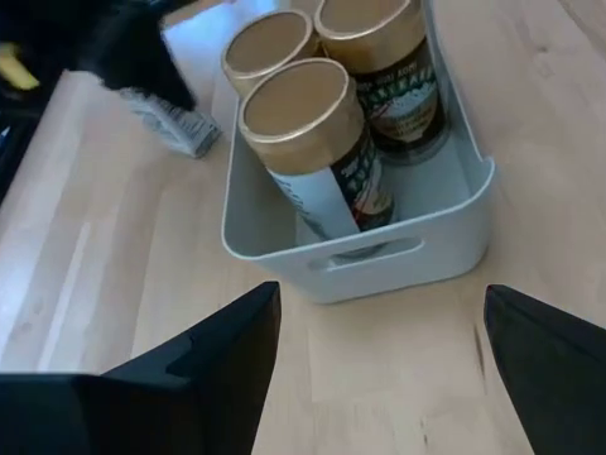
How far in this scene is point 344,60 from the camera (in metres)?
0.222

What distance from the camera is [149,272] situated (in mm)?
348

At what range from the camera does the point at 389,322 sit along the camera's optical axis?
0.240 m

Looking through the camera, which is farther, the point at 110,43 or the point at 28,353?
the point at 28,353

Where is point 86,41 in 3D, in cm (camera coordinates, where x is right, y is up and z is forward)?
(-13.1, 11.3, 25.9)

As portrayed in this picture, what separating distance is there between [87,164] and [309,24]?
1.175 feet

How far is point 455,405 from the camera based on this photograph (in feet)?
0.666

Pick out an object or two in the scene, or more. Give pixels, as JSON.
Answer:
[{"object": "white tray", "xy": [357, 253]}]

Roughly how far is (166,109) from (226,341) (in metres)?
0.325

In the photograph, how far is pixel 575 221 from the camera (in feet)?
0.733

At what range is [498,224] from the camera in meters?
0.243

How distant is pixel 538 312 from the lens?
8.1 centimetres

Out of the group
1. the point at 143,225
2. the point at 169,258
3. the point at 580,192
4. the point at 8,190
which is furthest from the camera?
the point at 8,190

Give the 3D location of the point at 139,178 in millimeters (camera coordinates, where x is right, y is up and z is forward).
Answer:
(-163, 49, 425)

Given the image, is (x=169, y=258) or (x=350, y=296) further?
(x=169, y=258)

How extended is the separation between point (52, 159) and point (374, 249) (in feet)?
1.544

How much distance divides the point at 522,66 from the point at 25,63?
0.356 meters

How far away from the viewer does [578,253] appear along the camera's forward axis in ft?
0.702
